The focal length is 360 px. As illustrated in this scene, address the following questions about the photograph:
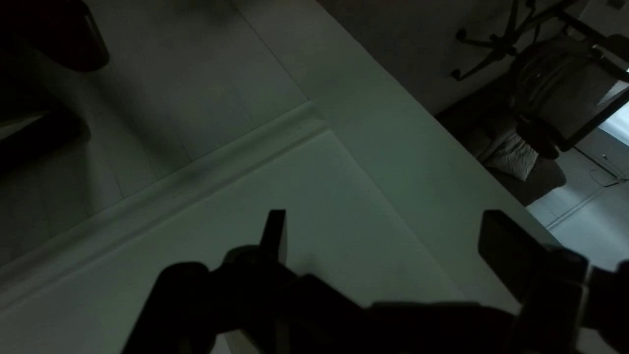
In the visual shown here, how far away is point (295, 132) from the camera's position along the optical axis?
0.448m

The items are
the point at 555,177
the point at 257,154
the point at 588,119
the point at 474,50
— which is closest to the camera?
the point at 257,154

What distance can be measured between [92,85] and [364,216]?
447 mm

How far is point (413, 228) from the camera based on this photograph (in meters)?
0.372

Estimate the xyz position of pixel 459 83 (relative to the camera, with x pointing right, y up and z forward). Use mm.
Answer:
(886, 593, 2242)

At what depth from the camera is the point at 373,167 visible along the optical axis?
1.357 feet

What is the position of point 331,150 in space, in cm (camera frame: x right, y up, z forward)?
(1.8, 3.4, 43.0)

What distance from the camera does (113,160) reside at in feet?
1.527

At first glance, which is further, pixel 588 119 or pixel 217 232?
pixel 588 119

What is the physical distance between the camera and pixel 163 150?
46.2 cm

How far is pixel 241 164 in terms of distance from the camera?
43.7 centimetres

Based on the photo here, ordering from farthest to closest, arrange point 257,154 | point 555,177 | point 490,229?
point 555,177 > point 257,154 > point 490,229

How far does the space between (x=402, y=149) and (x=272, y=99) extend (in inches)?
7.30

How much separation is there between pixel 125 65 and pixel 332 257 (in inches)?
17.13

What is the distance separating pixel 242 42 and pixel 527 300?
53.7 cm

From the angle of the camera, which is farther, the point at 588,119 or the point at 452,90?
the point at 452,90

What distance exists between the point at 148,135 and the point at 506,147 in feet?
5.935

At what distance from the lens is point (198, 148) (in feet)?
1.501

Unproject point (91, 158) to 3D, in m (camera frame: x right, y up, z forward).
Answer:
(-0.294, 0.026, 0.470)

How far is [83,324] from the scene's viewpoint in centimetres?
37.4

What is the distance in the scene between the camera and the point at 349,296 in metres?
0.351

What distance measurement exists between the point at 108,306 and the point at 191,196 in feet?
0.464

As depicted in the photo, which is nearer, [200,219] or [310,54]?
[200,219]
